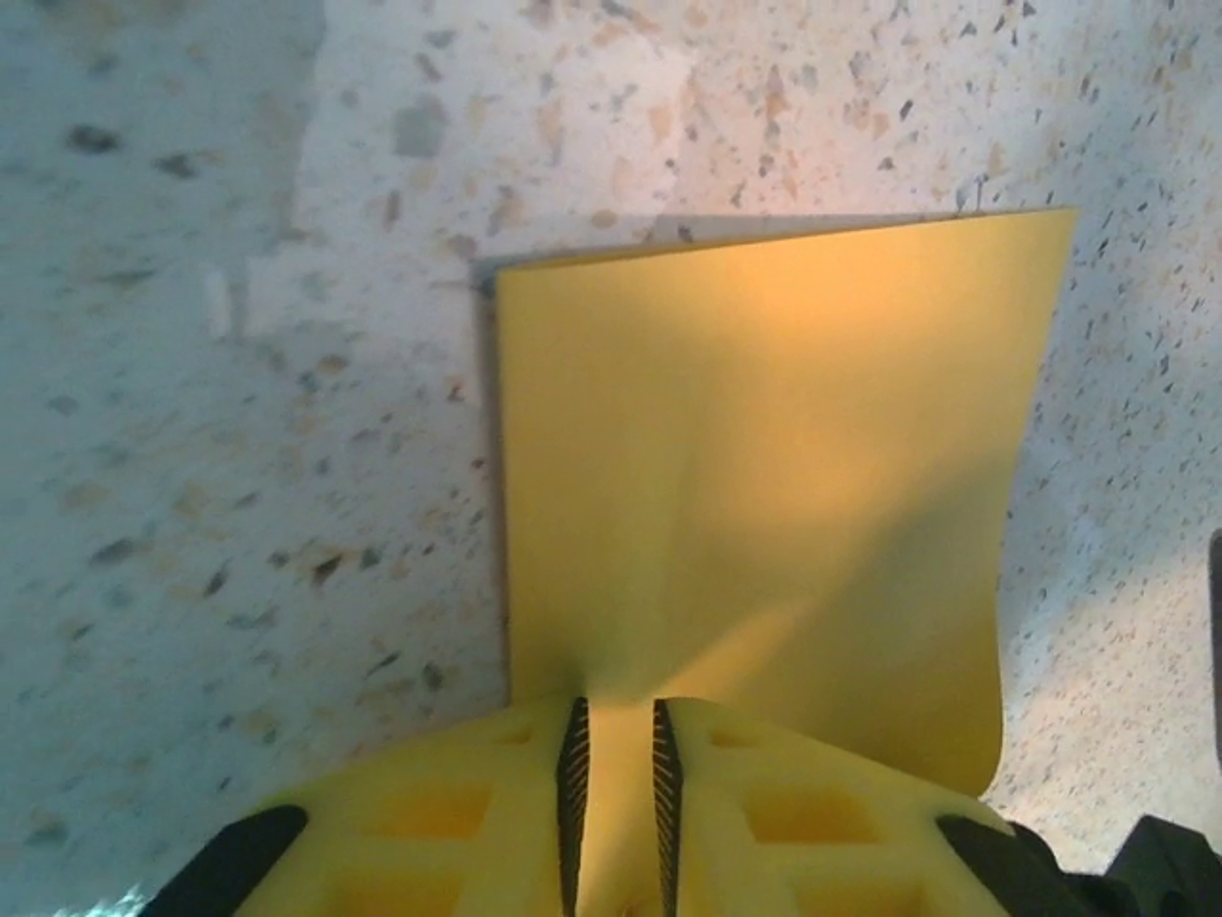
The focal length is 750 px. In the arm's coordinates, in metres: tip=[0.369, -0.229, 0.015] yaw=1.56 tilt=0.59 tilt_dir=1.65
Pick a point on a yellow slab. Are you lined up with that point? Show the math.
Yellow slab: pixel (760, 434)
Spot straight below the gripper: (608, 716)
Offset right in the picture ≈ 0.022 m
Offset up in the picture ≈ 0.035 m
Picture right, in the arm's axes = (cos(yaw), sin(yaw)) = (cos(1.56), sin(1.56)) = (0.011, 1.000)
Picture up, in the arm's axes = (-sin(yaw), cos(yaw)) = (-1.000, 0.011)
Move = offset right × picture right + offset up × picture up = 0.022 × (0.011, 1.000) + 0.035 × (-1.000, 0.011) = (-0.035, 0.022) m
Target = tip + move = (0.369, -0.229) + (-0.035, 0.022) = (0.334, -0.207) m
Length of the move = √((-0.035)² + 0.022²) = 0.041 m
Lined up (within 0.02 m)? 0.041 ≥ 0.02, so no
